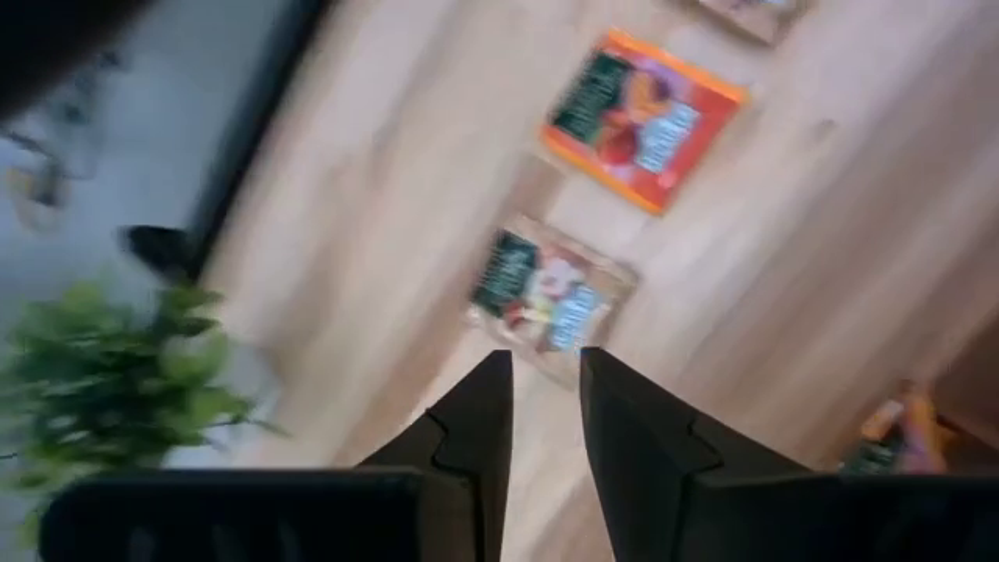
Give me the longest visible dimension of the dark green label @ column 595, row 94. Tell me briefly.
It measures roughly 4.2 centimetres.
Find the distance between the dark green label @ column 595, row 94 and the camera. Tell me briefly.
About 24.9 centimetres from the camera.
